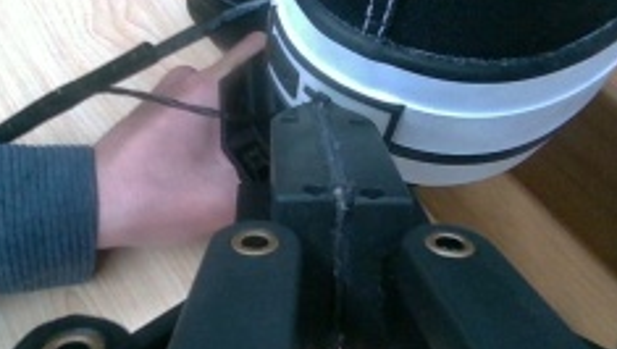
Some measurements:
Question: Any idea how far the spot at (72, 38) is from the spot at (581, 198)? Measure in cm. Leave out the unit.
Answer: 35.1

Question: Need to know if the spot at (340, 64) is further from the camera than the spot at (38, 93).
Answer: No.

Question: Of the spot at (563, 45) and the spot at (101, 98), which has the smaller depth?
Answer: spot at (563, 45)

